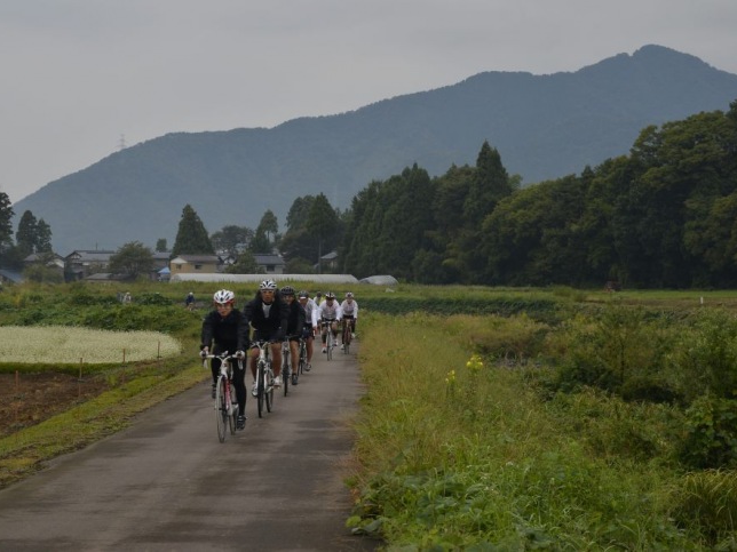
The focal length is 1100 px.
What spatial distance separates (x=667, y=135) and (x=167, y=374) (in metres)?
54.2

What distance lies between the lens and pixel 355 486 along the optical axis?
10.7 meters

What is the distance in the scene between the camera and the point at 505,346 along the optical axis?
44400 millimetres

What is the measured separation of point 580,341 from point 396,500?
20.3 meters

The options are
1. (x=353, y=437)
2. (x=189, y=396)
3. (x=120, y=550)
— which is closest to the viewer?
(x=120, y=550)

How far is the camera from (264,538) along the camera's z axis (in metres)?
8.91

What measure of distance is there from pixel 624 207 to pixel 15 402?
57.4 meters

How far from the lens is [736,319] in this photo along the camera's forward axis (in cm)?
1995

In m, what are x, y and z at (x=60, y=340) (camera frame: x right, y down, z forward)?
(-11.18, 2.32, 39.76)

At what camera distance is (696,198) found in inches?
2730

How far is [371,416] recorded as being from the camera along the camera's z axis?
1490 cm

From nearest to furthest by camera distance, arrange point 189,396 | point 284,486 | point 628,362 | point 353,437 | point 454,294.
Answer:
1. point 284,486
2. point 353,437
3. point 189,396
4. point 628,362
5. point 454,294

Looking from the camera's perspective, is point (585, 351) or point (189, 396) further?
point (585, 351)

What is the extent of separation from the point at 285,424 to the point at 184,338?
29.5m

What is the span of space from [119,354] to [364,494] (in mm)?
26473

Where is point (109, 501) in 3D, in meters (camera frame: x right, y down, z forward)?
(-2.47, 2.15, 10.46)

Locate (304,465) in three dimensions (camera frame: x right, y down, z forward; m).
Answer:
(-0.73, 2.18, 12.57)

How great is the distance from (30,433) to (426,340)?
57.5 ft

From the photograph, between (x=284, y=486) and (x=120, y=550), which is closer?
(x=120, y=550)

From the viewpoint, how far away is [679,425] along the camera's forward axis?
16.7 meters

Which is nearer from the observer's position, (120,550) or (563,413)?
(120,550)

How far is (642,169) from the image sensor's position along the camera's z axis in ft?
248

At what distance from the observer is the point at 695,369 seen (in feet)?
59.4
